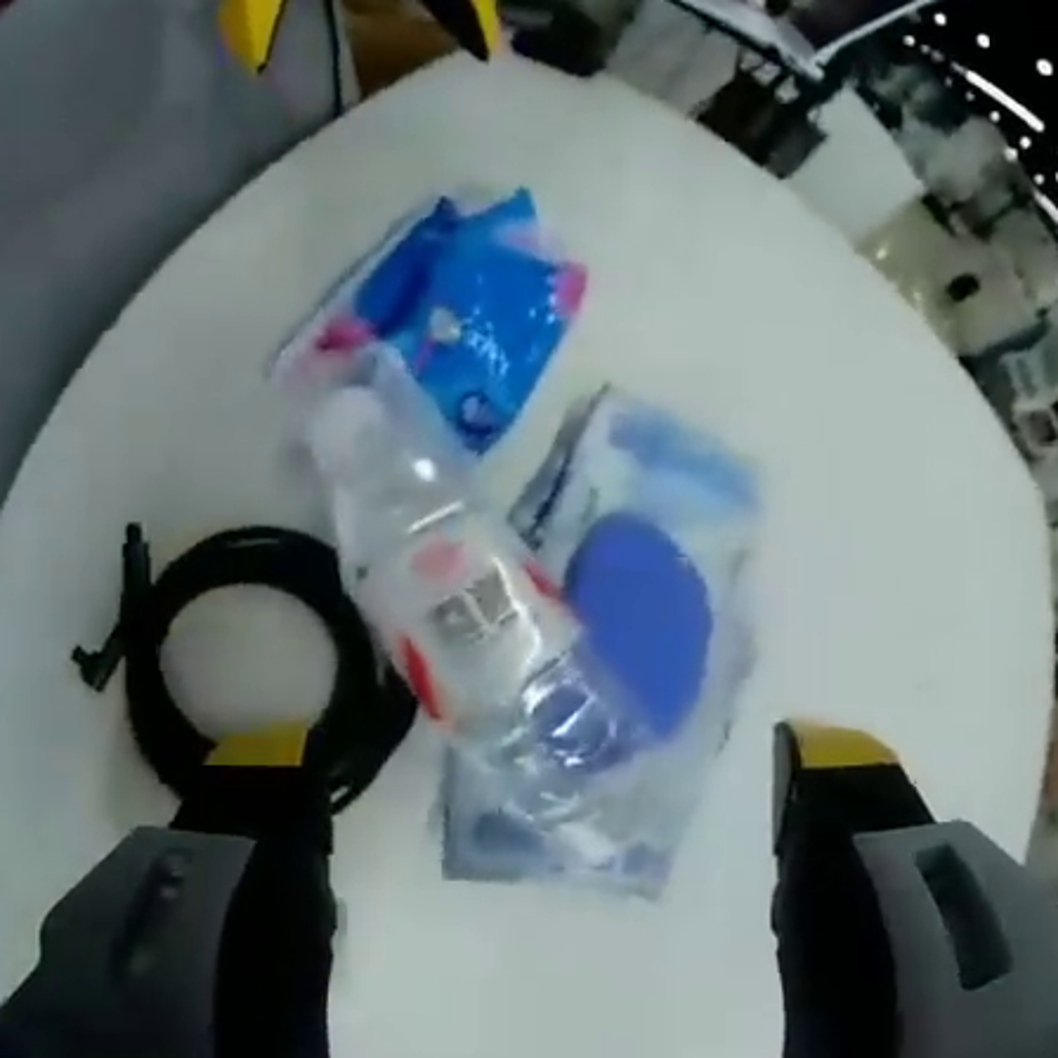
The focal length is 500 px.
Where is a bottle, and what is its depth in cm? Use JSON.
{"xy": [475, 627], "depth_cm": 13.2}
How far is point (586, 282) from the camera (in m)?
0.273
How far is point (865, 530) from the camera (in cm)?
31.2
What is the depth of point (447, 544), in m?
0.142
